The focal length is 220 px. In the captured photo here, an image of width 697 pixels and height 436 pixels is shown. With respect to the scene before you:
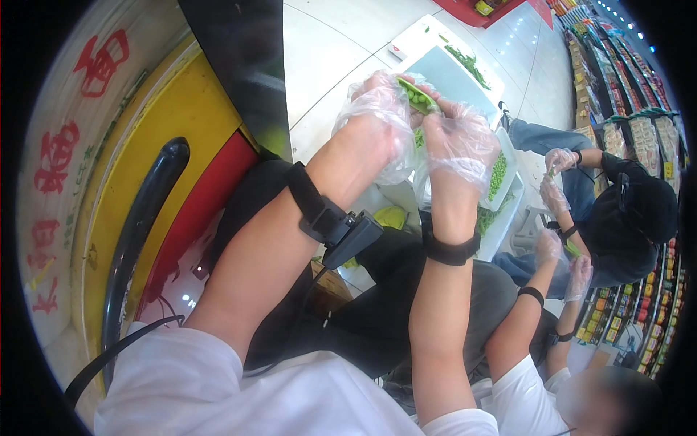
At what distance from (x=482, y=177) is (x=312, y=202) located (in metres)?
0.16

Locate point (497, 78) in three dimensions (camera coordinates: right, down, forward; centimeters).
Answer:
(81.7, -81.0, 89.7)

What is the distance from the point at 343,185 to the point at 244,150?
0.12 m

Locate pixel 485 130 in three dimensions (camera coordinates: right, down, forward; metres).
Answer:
(0.118, -0.080, 0.166)

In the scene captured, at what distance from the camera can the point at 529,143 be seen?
0.77 m

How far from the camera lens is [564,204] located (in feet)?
1.58

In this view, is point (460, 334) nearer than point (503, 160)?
Yes

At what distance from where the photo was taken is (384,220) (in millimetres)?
735

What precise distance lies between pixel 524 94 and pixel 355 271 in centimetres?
156.0

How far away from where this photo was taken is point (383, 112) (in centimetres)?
15.2

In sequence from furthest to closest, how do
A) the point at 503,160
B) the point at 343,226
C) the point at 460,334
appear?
the point at 503,160 → the point at 460,334 → the point at 343,226

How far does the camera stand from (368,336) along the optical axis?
1.126ft

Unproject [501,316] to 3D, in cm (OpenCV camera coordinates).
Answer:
(27.5, 18.2, 32.3)

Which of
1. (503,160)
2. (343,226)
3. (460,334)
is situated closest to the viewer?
(343,226)

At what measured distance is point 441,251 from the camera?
21.8cm

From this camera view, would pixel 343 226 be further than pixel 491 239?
No

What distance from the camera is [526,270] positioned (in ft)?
2.06

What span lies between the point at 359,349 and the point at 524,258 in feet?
2.49

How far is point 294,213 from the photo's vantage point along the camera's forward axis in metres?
0.19

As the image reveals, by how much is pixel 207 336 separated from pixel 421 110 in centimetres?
31.7

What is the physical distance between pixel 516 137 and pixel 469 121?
94.6 cm

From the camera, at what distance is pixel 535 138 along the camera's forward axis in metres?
0.73
